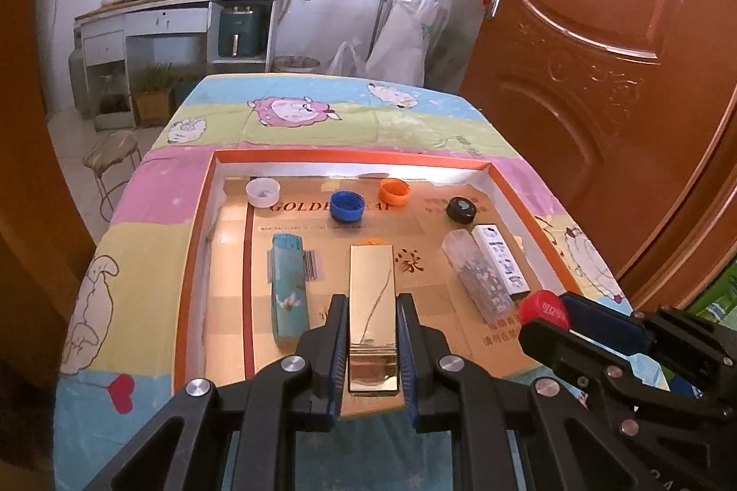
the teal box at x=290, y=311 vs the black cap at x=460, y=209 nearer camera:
teal box
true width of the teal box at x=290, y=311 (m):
0.022
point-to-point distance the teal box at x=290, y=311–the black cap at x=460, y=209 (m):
0.188
